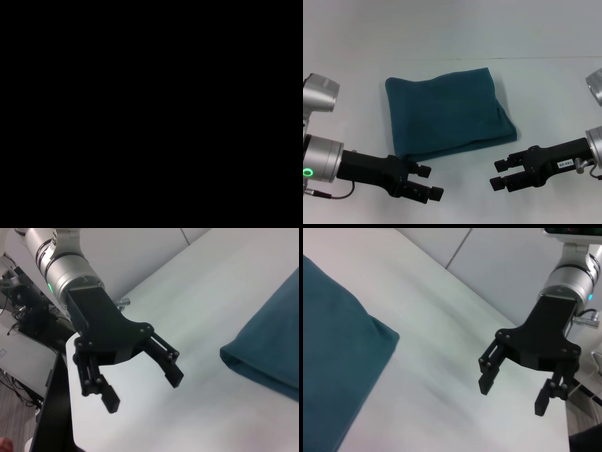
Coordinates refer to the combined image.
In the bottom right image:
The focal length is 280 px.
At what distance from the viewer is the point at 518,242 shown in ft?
2.372

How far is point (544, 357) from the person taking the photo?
30.3 cm

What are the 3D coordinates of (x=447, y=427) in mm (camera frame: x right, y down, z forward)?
(-3, 102, 343)

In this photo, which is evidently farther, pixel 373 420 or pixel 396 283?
pixel 396 283

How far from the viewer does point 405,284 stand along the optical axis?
1.874 ft

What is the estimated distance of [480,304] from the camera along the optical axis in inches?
29.23

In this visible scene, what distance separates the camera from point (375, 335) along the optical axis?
393 mm

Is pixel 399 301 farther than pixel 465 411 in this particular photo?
Yes

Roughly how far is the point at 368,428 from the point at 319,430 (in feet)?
0.149

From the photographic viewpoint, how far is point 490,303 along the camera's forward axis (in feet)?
2.613

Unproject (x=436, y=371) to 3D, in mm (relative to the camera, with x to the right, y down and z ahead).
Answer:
(-19, 42, 413)

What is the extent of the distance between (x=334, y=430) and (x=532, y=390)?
388 mm

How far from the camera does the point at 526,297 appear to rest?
0.764 metres

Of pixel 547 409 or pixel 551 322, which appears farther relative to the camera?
pixel 547 409

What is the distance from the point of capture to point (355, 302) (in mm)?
422

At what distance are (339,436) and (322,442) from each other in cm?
1.7

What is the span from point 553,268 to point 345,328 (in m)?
0.553
